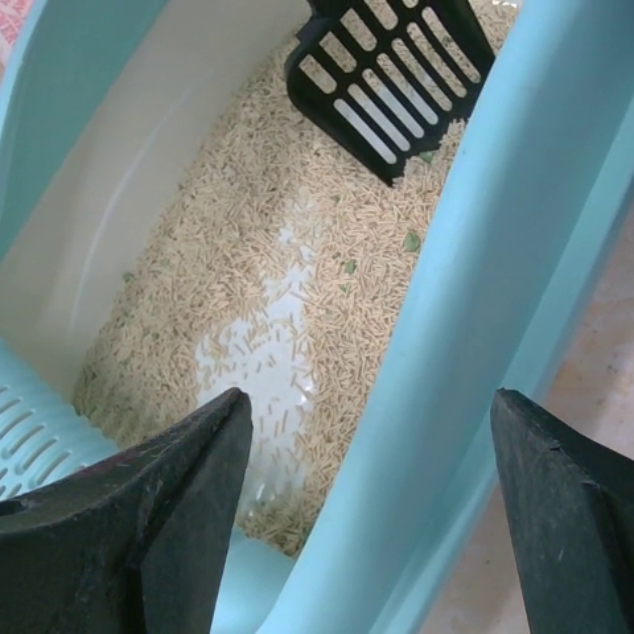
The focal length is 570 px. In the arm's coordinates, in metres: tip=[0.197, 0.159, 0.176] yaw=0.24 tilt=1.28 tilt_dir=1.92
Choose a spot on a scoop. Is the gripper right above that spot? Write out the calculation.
Scoop: at (388, 68)
Where the gripper would land: (430, 437)
Offset right in the image ≈ -0.027 m
Offset up in the image ≈ 0.212 m
Image right, in the arm's axes = (cos(yaw), sin(yaw)) = (cos(0.24), sin(0.24)) = (0.971, 0.238)
Image up, in the arm's axes = (-sin(yaw), cos(yaw)) = (-0.238, 0.971)
Move = offset right × image right + offset up × image up = -0.027 × (0.971, 0.238) + 0.212 × (-0.238, 0.971) = (-0.077, 0.199) m
Goal = tip + move = (0.197, 0.159) + (-0.077, 0.199) = (0.120, 0.358) m
Distance to move = √((-0.077)² + 0.199²) = 0.213 m
Lined up (within 0.02 m)? 0.213 ≥ 0.02, so no
